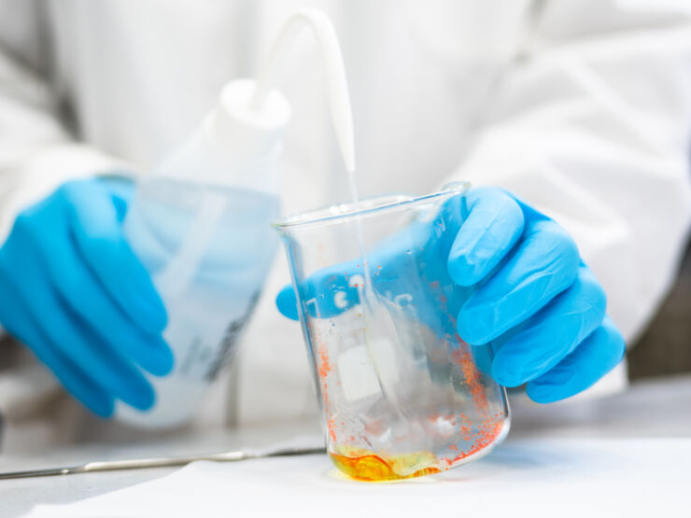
Input: Work out how far the bottle cap is from the camera's viewpoint. In inches, please. A rough figure will do. Return JSON.
Output: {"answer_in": 14}
Input: Work out how far the blue nitrile glove seen at 503,294 is from the camera's viewpoint. In inches, please. A rough figure will do. Return JSON.
Output: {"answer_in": 13}
Input: Work out how far the clear glass beaker seen at 392,337 is from the camera's viewpoint. In inches, please. A rough figure will do. Return JSON.
Output: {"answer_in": 13}
Input: Work out how far the surface at 55,235 is from the camera's viewpoint. In inches, please. A rough figure will do. Return JSON.
Output: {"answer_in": 17}
